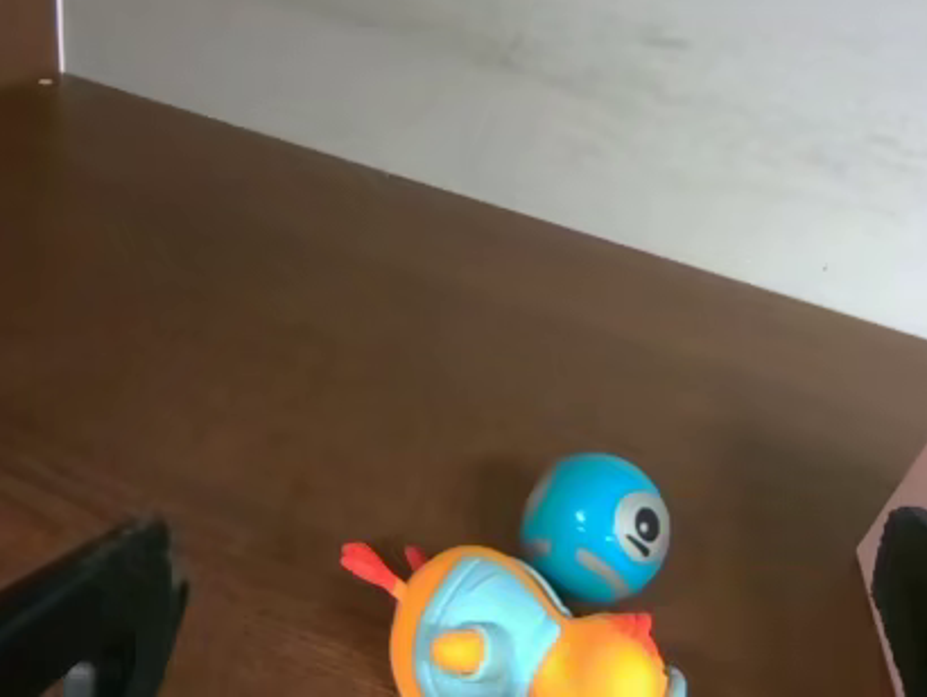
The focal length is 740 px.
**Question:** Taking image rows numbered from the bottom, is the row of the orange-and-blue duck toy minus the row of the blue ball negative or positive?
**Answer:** Negative

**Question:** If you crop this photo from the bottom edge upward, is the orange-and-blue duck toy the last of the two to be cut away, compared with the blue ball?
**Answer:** No

